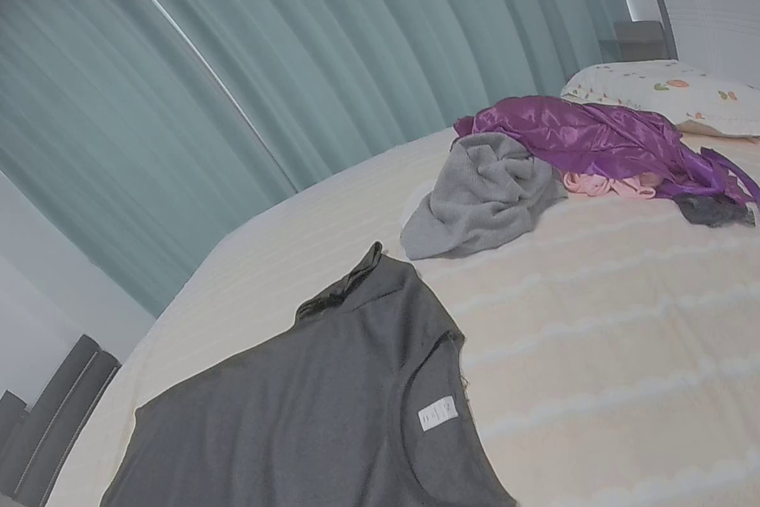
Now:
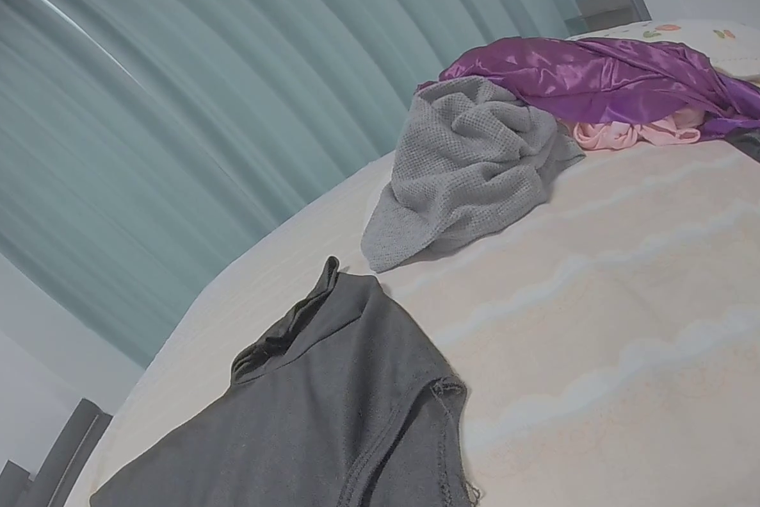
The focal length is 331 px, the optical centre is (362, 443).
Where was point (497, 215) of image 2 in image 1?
[496, 237]
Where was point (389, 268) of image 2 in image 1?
[420, 258]
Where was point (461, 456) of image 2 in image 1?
[460, 368]
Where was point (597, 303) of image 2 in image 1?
[540, 302]
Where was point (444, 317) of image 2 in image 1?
[455, 298]
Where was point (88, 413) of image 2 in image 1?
[87, 349]
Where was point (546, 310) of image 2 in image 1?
[512, 302]
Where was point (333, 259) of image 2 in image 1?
[378, 244]
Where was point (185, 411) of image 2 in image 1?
[244, 341]
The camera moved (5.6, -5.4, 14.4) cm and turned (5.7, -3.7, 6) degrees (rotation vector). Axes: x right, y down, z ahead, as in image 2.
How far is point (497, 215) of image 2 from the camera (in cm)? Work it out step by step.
Match in image 1: (496, 237)
Lens distortion: too large to triangulate
Depth by eye ≈ 21.2 cm
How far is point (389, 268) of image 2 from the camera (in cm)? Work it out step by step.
Match in image 1: (420, 258)
Lens distortion: too large to triangulate
Depth by eye ≈ 28.6 cm
